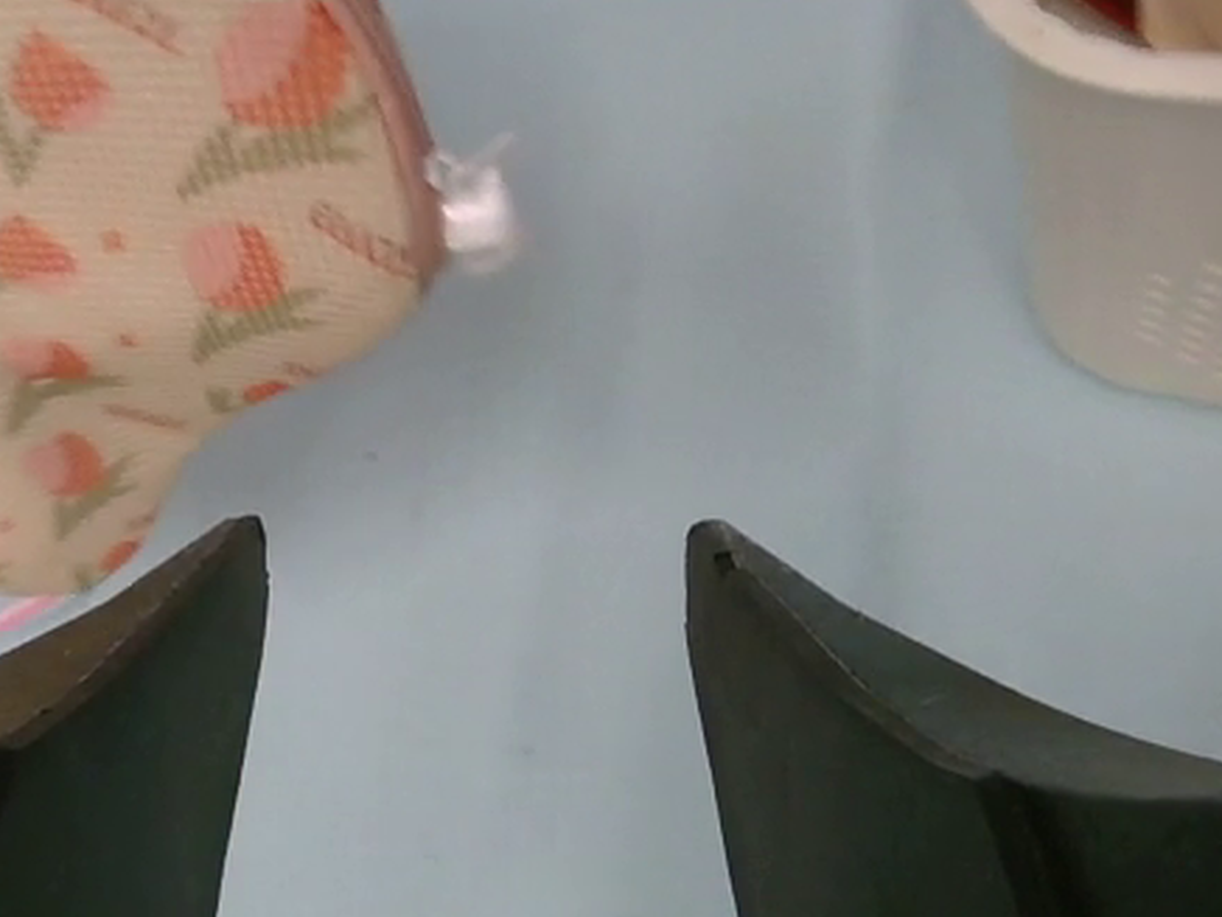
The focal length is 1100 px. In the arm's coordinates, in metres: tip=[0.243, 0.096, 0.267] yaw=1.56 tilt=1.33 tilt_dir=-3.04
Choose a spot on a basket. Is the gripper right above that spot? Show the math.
Basket: at (1192, 180)
Going straight down, the gripper lands at: (822, 745)
Offset right in the image ~ 0.113 m
Offset up in the image ~ 0.085 m
Image right, in the arm's axes = (cos(yaw), sin(yaw)) = (cos(1.56), sin(1.56)) = (0.011, 1.000)
Image up, in the arm's axes = (-sin(yaw), cos(yaw)) = (-1.000, 0.011)
Move = offset right * image right + offset up * image up = 0.113 * (0.011, 1.000) + 0.085 * (-1.000, 0.011) = (-0.084, 0.114) m
Goal = tip + move = (0.243, 0.096) + (-0.084, 0.114) = (0.159, 0.210) m
Distance to move = sqrt((-0.084)**2 + 0.114**2) = 0.142 m
Lined up (within 0.02 m)? 0.142 >= 0.02, so no
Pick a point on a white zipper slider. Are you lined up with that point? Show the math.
White zipper slider: at (472, 183)
Going straight down, the gripper lands at: (822, 745)
Offset right in the image ~ -0.020 m
Offset up in the image ~ 0.090 m
Image right, in the arm's axes = (cos(yaw), sin(yaw)) = (cos(1.56), sin(1.56)) = (0.011, 1.000)
Image up, in the arm's axes = (-sin(yaw), cos(yaw)) = (-1.000, 0.011)
Move = offset right * image right + offset up * image up = -0.020 * (0.011, 1.000) + 0.090 * (-1.000, 0.011) = (-0.090, -0.019) m
Goal = tip + move = (0.243, 0.096) + (-0.090, -0.019) = (0.153, 0.077) m
Distance to move = sqrt((-0.090)**2 + (-0.019)**2) = 0.092 m
Lined up (within 0.02 m)? 0.092 >= 0.02, so no
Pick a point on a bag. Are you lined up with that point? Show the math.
Bag: at (54, 175)
Going straight down, the gripper lands at: (822, 745)
Offset right in the image ~ -0.099 m
Offset up in the image ~ 0.094 m
Image right, in the arm's axes = (cos(yaw), sin(yaw)) = (cos(1.56), sin(1.56)) = (0.011, 1.000)
Image up, in the arm's axes = (-sin(yaw), cos(yaw)) = (-1.000, 0.011)
Move = offset right * image right + offset up * image up = -0.099 * (0.011, 1.000) + 0.094 * (-1.000, 0.011) = (-0.095, -0.098) m
Goal = tip + move = (0.243, 0.096) + (-0.095, -0.098) = (0.148, -0.002) m
Distance to move = sqrt((-0.095)**2 + (-0.098)**2) = 0.136 m
Lined up (within 0.02 m)? 0.136 >= 0.02, so no
